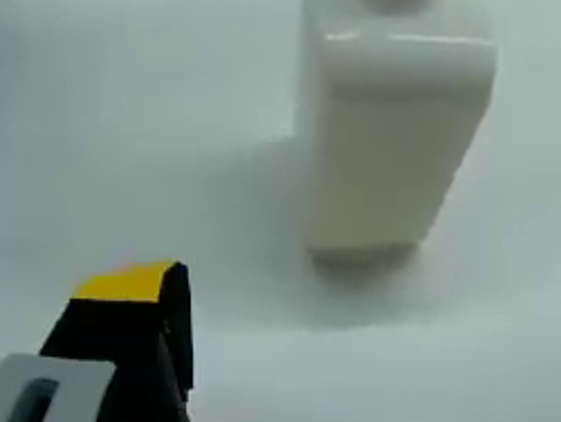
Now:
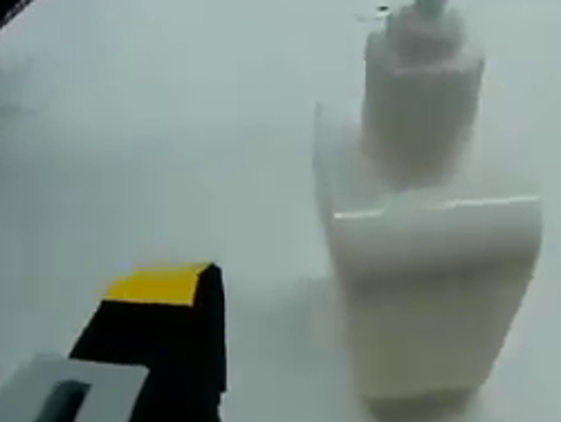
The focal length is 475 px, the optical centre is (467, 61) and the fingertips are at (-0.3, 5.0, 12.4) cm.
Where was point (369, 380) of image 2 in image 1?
[320, 227]
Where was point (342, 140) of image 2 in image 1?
out of view
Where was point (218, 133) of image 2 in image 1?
[183, 12]
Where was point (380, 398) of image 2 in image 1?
[326, 249]
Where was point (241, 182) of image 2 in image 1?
[203, 55]
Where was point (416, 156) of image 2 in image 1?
out of view
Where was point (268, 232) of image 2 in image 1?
[232, 101]
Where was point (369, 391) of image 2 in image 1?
[317, 242]
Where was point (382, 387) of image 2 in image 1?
[331, 236]
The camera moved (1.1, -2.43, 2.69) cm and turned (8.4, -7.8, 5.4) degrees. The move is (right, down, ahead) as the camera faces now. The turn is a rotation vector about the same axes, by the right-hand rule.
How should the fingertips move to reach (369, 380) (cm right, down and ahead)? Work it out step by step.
Same point in image 1: (320, 227)
Lens distortion: too large to triangulate
Depth by eye ≈ 14.6 cm
Right of the camera ≈ -3.7 cm
Down from the camera ≈ 12.0 cm
From the fingertips = (right, down, depth) − fingertips = (-3.7, 12.0, 14.6) − (-0.3, 5.0, 12.4) = (-3.4, 7.0, 2.2) cm
Between the fingers? no
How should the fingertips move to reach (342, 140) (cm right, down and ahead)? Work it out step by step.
Same point in image 1: out of view, so can't triangulate
Depth by eye ≈ 13.4 cm
Right of the camera ≈ -3.7 cm
Down from the camera ≈ 2.3 cm
From the fingertips = (right, down, depth) − fingertips = (-3.7, 2.3, 13.4) − (-0.3, 5.0, 12.4) = (-3.4, -2.7, 1.0) cm
Between the fingers? no
